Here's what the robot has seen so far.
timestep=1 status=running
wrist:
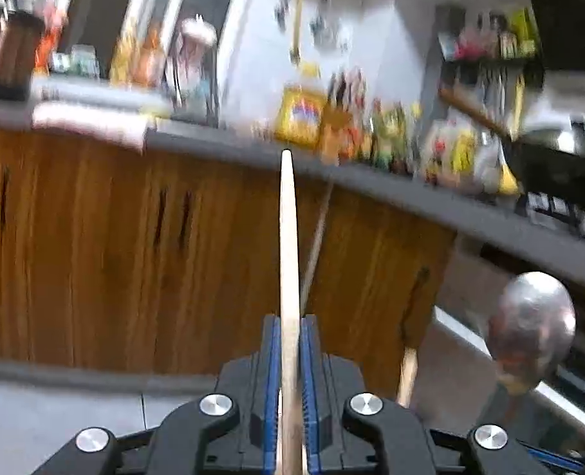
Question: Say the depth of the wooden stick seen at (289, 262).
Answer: Roughly 14.3 cm

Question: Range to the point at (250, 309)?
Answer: Roughly 110.3 cm

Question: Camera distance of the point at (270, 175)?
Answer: Roughly 100.6 cm

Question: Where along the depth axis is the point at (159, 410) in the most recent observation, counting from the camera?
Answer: Roughly 105.0 cm

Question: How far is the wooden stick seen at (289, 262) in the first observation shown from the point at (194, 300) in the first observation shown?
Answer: Roughly 93.7 cm

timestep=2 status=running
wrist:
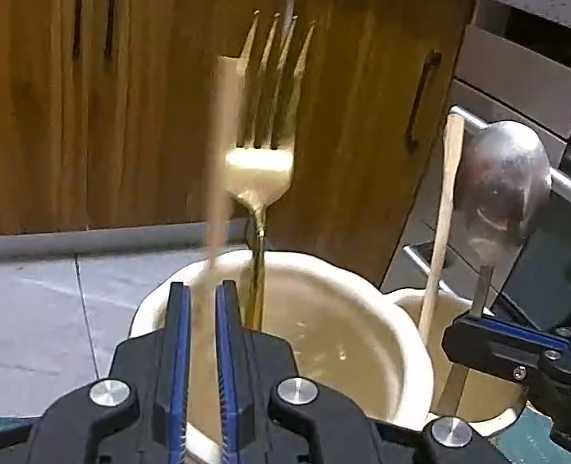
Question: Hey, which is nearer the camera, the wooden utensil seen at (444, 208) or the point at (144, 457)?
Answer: The point at (144, 457)

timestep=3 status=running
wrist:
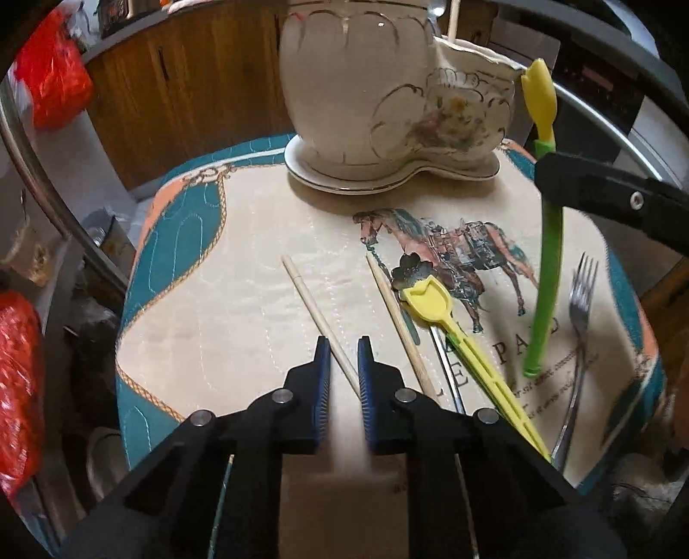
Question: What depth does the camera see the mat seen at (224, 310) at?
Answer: Roughly 13.6 cm

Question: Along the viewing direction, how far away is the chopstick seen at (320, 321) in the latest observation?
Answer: Roughly 13.6 cm

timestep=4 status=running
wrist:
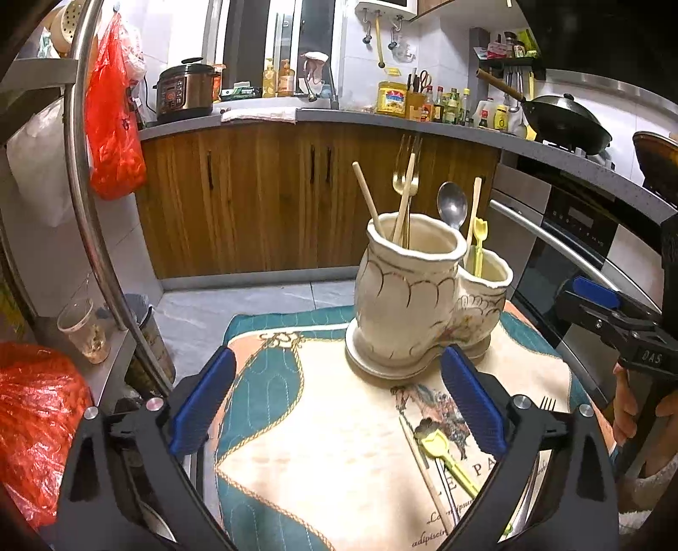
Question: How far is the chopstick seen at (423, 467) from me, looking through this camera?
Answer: Roughly 17.4 cm

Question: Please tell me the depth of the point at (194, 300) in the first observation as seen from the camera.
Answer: Roughly 102.9 cm

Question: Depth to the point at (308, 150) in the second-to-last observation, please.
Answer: Roughly 16.4 cm

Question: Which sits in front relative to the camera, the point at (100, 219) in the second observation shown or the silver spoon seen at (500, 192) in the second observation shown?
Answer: The silver spoon seen at (500, 192) in the second observation shown

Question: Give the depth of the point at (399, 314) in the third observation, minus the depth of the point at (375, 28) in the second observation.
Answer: -60.0 cm

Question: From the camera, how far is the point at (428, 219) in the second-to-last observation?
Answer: Roughly 17.6 cm

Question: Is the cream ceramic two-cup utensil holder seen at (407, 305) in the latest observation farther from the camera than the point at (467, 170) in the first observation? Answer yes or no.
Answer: No

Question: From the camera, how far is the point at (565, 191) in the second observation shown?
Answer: Roughly 44.4 cm

